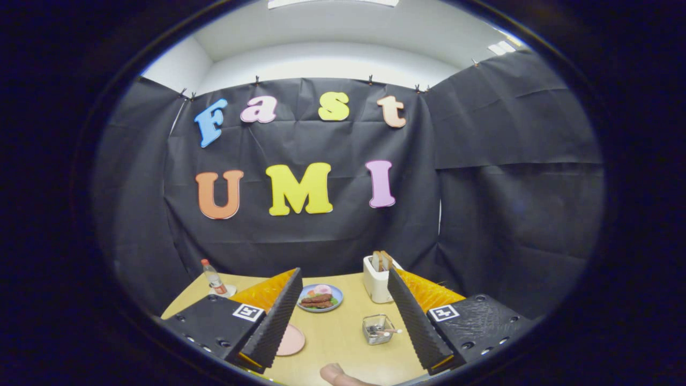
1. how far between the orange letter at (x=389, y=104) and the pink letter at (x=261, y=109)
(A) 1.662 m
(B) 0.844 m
(B) 0.844 m
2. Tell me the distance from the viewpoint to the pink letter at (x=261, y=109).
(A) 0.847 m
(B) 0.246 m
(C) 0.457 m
(A) 0.847 m
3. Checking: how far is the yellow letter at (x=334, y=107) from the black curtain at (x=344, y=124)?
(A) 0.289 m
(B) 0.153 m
(B) 0.153 m
